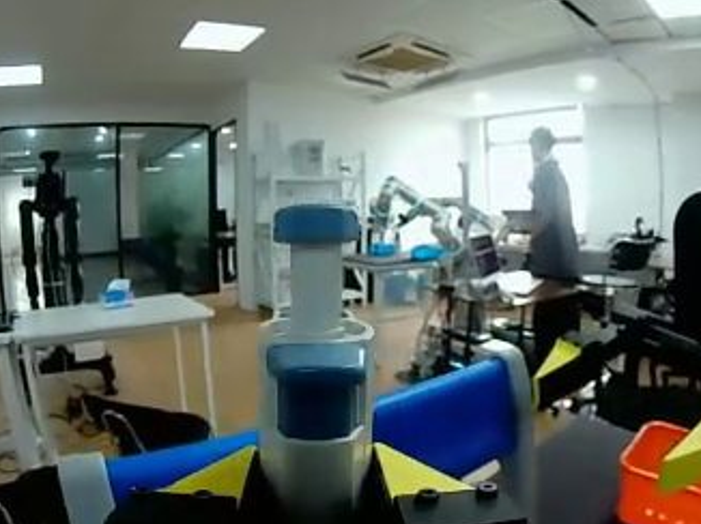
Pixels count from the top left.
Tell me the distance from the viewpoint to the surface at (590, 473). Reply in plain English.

It's 0.56 m away.

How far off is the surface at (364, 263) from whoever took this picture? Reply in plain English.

Maybe 3.27 m.

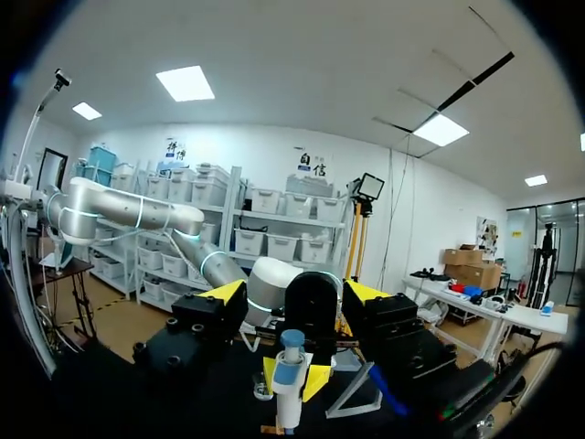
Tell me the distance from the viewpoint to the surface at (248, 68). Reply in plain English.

It's 1.37 m away.

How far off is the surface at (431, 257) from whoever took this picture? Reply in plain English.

Maybe 2.55 m.

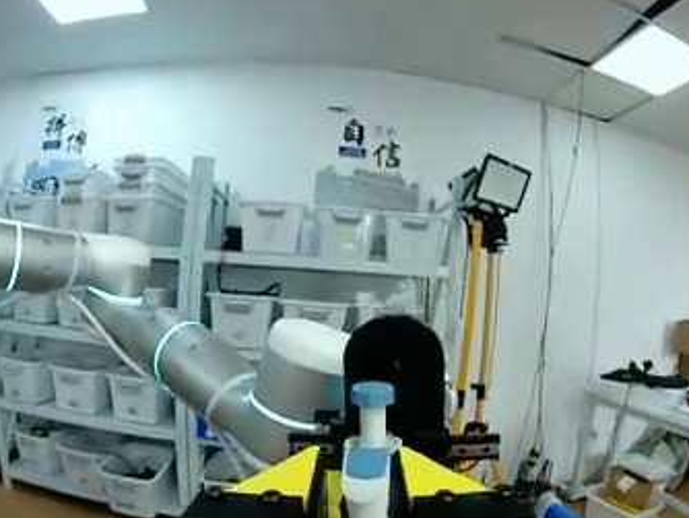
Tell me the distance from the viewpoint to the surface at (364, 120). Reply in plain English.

It's 2.54 m away.

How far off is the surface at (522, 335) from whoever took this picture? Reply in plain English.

Maybe 2.51 m.

